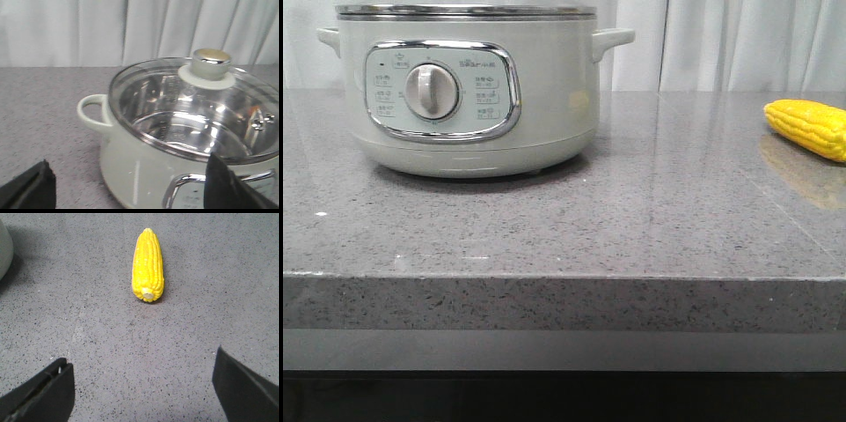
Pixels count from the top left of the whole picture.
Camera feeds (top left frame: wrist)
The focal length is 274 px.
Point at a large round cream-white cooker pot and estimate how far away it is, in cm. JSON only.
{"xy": [143, 184], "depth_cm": 30.1}
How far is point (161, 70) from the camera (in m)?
0.412
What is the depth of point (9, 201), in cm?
7.8
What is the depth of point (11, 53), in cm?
65.3
